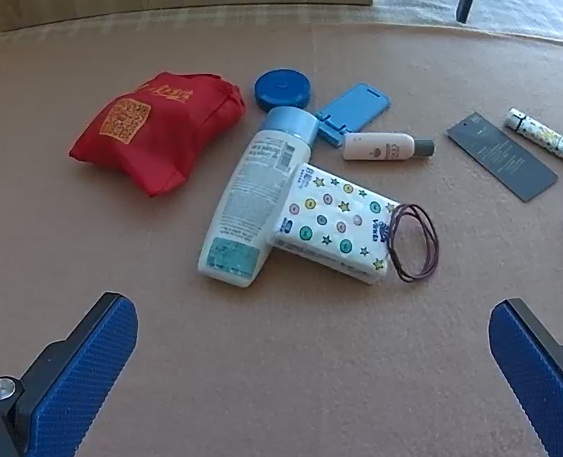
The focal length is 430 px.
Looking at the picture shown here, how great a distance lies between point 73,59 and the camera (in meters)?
0.416

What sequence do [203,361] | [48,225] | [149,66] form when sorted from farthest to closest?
[149,66] → [48,225] → [203,361]

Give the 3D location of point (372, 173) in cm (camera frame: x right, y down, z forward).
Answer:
(7.0, -4.2, 32.0)

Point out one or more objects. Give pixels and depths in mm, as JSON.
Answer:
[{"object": "round blue case", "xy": [282, 88], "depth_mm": 355}, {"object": "blue phone stand", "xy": [354, 109], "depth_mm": 351}, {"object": "small white bottle", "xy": [385, 147], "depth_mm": 312}, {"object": "large white bottle", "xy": [253, 202], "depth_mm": 278}, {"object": "red bag", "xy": [156, 129], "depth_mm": 294}, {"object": "star-patterned tissue pack", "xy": [336, 230], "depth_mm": 254}]

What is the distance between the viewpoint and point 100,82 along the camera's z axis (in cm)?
39.1

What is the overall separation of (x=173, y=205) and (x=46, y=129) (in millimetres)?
172

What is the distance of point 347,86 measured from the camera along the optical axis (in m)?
0.373

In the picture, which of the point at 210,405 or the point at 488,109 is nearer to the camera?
the point at 210,405

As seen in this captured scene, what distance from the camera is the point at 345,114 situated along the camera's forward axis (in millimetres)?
347

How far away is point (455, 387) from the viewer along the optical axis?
23.2 cm

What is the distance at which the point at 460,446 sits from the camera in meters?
0.213

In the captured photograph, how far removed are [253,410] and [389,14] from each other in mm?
443

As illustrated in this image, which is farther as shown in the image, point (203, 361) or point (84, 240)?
point (84, 240)

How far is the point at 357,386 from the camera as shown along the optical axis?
238 mm

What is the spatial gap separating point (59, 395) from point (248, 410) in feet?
0.581

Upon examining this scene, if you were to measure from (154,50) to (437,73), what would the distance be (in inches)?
11.78

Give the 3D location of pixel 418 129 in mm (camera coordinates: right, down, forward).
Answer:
(117, -84, 344)

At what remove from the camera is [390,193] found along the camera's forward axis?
0.309 m
